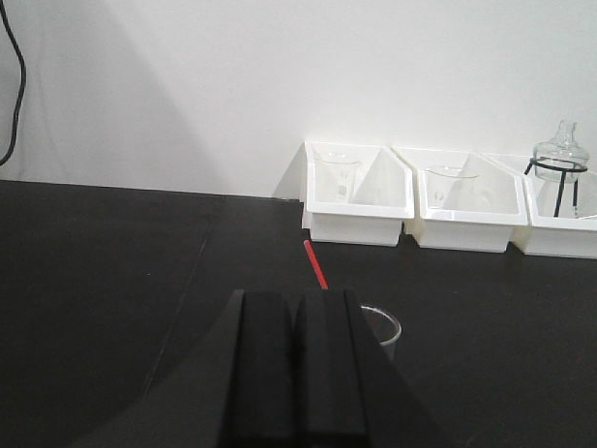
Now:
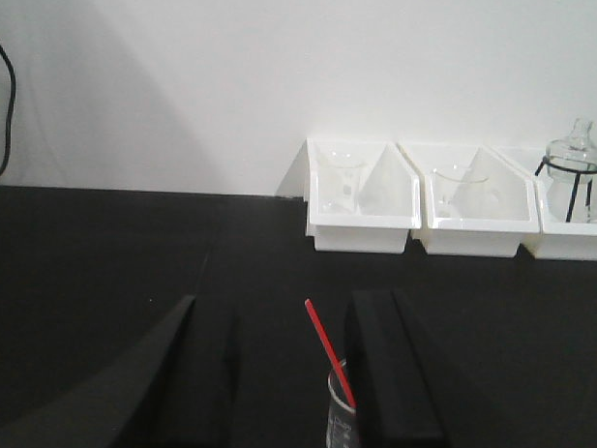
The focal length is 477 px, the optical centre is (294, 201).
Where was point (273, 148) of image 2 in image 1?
[271, 149]
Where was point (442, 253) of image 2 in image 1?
[434, 246]
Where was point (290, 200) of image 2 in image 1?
[287, 202]
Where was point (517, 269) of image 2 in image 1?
[506, 262]
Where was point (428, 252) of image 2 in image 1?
[420, 245]
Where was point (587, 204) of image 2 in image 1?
[574, 204]
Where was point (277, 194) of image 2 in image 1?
[274, 195]
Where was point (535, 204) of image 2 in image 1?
[524, 199]
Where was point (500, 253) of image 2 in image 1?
[491, 248]
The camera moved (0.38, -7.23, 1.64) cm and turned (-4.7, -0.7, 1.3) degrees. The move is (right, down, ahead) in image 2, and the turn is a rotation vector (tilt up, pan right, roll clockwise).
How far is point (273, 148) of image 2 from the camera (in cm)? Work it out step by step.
In image 1: (271, 149)
Lens distortion: small
With the camera's turn undone = (271, 149) rotated by (4.7, 0.7, -1.3) degrees = (275, 109)
Disparity in y = 109 - 148 = -39 px
Pixels from centre = 109 - 201 = -92 px
Depth = (focal length * move down - pixels from centre * move ahead) / disparity = (477 * (-7.23) - (-92) * 1.64) / (-39) = (-3448.71 - (-150.88)) / (-39) = -3297.83 / (-39) = 84.6 cm
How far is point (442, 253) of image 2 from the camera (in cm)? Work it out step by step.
In image 1: (434, 246)
Lens distortion: small
With the camera's turn undone = (434, 246) rotated by (4.7, 0.7, -1.3) degrees = (440, 204)
Disparity in y = 204 - 253 = -49 px
Pixels from centre = 204 - 201 = 3 px
Depth = (focal length * move down - pixels from centre * move ahead) / disparity = (477 * (-7.23) - 3 * 1.64) / (-49) = (-3448.71 - 4.92) / (-49) = -3453.63 / (-49) = 70.5 cm
